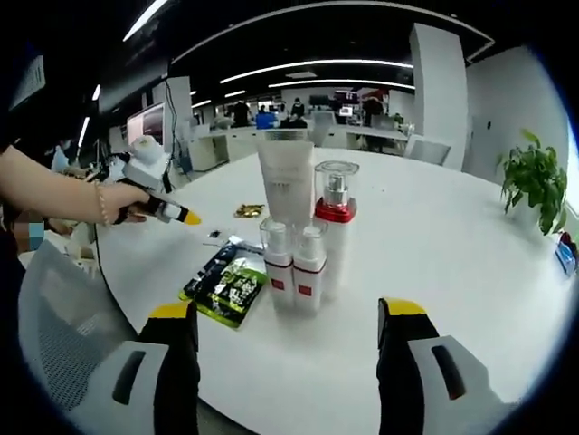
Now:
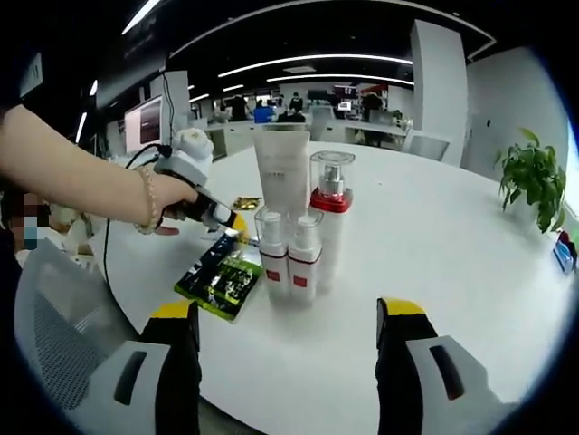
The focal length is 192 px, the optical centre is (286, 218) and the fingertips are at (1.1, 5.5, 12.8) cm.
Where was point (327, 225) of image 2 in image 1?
[332, 235]
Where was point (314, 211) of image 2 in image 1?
[318, 221]
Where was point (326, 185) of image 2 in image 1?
[330, 195]
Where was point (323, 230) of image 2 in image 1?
[328, 241]
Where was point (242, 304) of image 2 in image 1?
[246, 312]
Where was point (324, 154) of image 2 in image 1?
[328, 164]
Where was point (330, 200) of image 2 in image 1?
[335, 210]
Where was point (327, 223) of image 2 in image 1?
[332, 233]
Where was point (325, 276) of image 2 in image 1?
[329, 286]
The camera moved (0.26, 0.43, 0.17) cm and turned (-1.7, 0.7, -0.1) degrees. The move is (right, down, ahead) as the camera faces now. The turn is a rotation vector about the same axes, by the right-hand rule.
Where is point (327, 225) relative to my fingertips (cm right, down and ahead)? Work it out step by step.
Match in image 1: (332, 235)
Lens distortion: small
Corrected for the turn = (332, 235) rotated by (1.7, -0.7, 0.1) degrees = (329, 229)
Disparity in y = 229 − 225 = 4 px, too small to triangulate
Estimated depth ≈ 17.9 cm
Right of the camera = (x − centre x) × depth / focal length = (327 − 286) × 17.9 / 192 = 3.8 cm
Down from the camera = (y − centre y) × depth / focal length = (225 − 218) × 17.9 / 192 = 0.7 cm
From the fingertips = (right, down, depth) − fingertips = (3.8, 0.7, 17.9) − (1.1, 5.5, 12.8) = (2.7, -4.8, 5.1) cm
Between the fingers? no
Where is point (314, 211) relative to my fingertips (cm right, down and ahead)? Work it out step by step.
Match in image 1: (318, 221)
Lens distortion: small
Corrected for the turn = (318, 221) rotated by (1.7, -0.7, 0.1) degrees = (316, 215)
Disparity in y = 215 − 211 = 4 px, too small to triangulate
Estimated depth ≈ 17.3 cm
Right of the camera = (x − centre x) × depth / focal length = (314 − 286) × 17.3 / 192 = 2.5 cm
Down from the camera = (y − centre y) × depth / focal length = (211 − 218) × 17.3 / 192 = -0.6 cm
From the fingertips = (right, down, depth) − fingertips = (2.5, -0.6, 17.3) − (1.1, 5.5, 12.8) = (1.4, -6.1, 4.5) cm
Between the fingers? no
